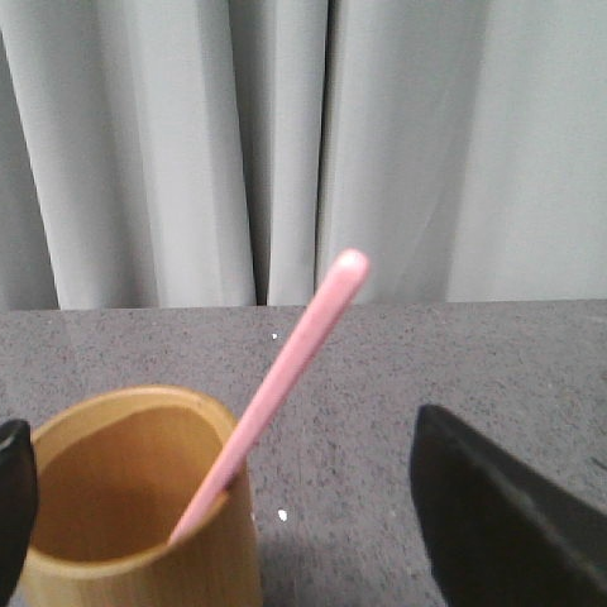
Q1. The bamboo cup near column 125, row 458, relative to the gripper: left side or right side?
A1. Easy: left.

Q2. Tell me how much farther the gripper must advance to line up with the bamboo cup near column 125, row 458.
A2. About 4.1 inches along the axis.

